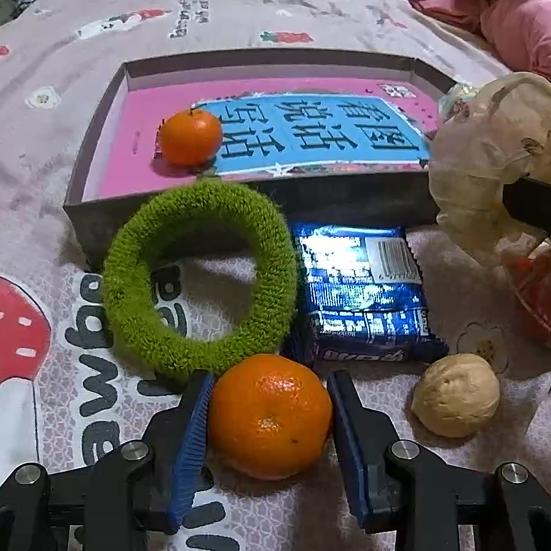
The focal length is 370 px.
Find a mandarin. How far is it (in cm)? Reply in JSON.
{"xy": [270, 417], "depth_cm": 9.7}
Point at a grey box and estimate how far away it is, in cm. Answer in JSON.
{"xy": [369, 196], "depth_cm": 16.8}
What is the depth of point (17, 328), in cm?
12.9
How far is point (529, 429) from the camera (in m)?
0.123
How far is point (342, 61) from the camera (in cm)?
31.9
